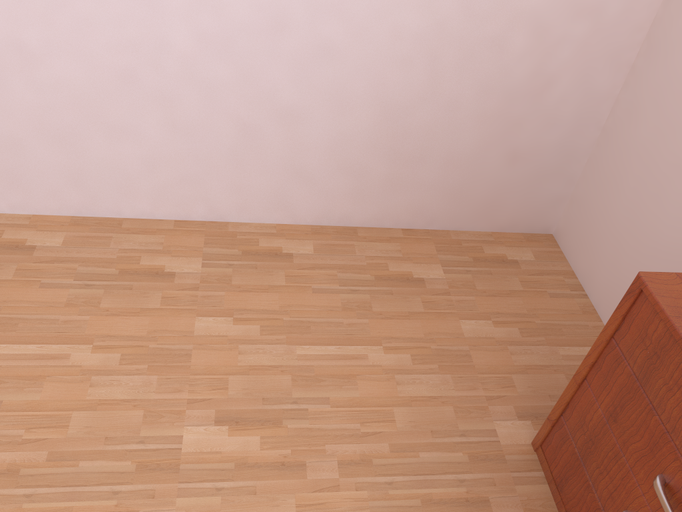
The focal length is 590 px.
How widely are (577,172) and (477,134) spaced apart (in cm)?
43

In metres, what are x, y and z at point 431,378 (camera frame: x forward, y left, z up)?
(1.68, -0.26, -0.35)

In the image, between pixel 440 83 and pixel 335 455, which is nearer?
pixel 335 455

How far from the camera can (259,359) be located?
65.0 inches

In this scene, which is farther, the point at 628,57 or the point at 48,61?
the point at 628,57

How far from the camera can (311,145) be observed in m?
1.91

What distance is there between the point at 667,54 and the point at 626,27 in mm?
149

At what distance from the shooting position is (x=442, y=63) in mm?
1773

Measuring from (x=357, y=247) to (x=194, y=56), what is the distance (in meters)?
0.82

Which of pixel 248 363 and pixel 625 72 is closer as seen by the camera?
pixel 248 363

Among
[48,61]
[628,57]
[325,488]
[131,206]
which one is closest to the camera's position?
[325,488]

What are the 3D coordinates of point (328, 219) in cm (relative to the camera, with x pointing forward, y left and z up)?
(212, 4, 13)

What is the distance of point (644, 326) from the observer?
114 centimetres

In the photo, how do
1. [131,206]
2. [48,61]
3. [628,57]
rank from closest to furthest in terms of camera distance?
[48,61] → [628,57] → [131,206]

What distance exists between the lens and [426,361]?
1726mm

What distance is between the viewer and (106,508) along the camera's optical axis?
1.30 metres

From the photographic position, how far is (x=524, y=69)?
5.95ft

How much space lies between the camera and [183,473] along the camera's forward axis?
1.38 metres

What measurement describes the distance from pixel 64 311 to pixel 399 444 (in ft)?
3.31

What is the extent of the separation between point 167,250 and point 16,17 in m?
0.77

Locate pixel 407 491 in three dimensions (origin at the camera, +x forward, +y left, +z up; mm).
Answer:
(1415, -160, -564)

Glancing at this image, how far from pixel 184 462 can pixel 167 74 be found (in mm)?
1067

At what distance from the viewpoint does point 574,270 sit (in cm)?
213
